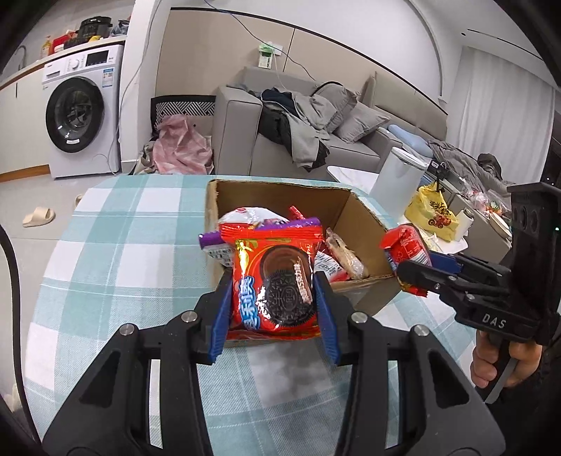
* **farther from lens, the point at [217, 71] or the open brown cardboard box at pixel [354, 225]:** point at [217, 71]
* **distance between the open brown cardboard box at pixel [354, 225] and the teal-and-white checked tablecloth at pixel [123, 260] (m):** 0.33
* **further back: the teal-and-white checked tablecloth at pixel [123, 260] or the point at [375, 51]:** point at [375, 51]
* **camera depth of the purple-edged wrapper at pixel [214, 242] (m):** 0.15
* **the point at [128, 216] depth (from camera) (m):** 0.30
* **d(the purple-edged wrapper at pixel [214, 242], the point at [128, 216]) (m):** 0.25
